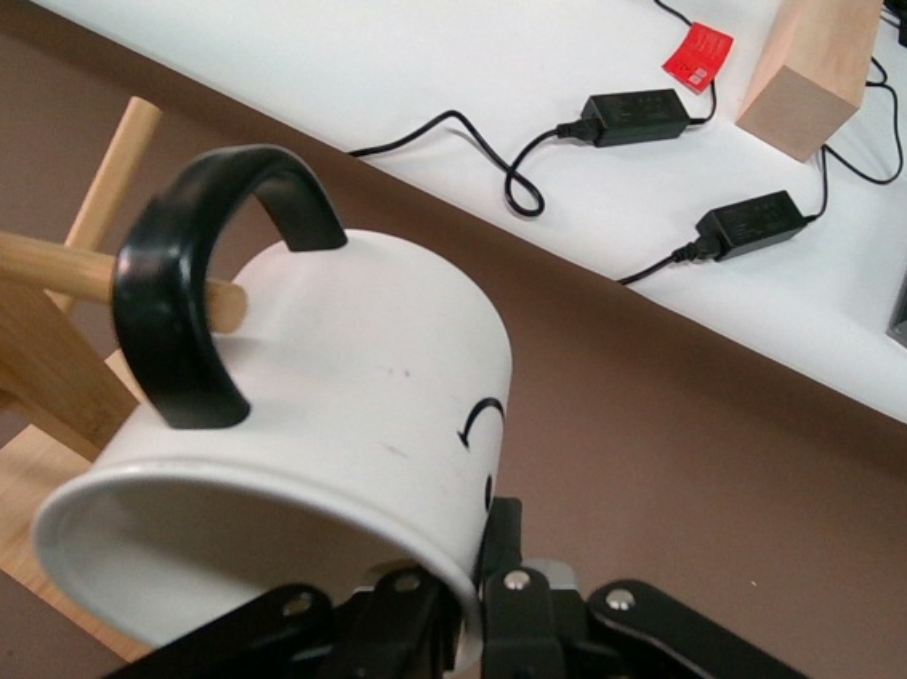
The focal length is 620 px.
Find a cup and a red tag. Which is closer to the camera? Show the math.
Cup: at (314, 445), depth ≈ 11.1 cm
Red tag: at (699, 58), depth ≈ 74.3 cm
Depths: 11.1 < 74.3
Answer: cup
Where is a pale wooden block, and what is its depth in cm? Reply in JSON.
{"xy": [806, 87], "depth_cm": 64.3}
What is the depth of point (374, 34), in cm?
62.3
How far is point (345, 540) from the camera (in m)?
0.173
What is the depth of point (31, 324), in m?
0.170
